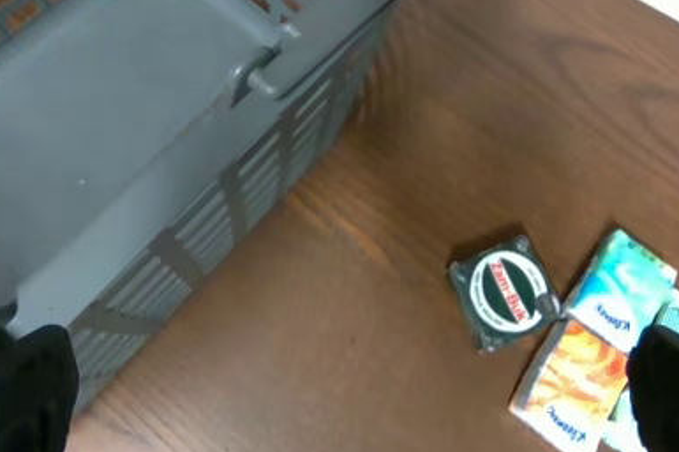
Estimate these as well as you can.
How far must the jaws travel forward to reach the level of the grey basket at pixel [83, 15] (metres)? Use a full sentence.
The forward distance from the fingertips along the gripper's axis to the grey basket at pixel [83, 15] is 0.381 metres.

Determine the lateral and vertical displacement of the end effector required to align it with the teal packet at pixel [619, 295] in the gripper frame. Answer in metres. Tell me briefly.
The gripper should go 0.190 metres right and 0.190 metres down.

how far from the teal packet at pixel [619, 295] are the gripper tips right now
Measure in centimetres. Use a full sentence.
The straight-line distance between the gripper tips and the teal packet at pixel [619, 295] is 36.4 centimetres.

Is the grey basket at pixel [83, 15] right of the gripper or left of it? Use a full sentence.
In the photo, the grey basket at pixel [83, 15] is found to the left of the gripper.

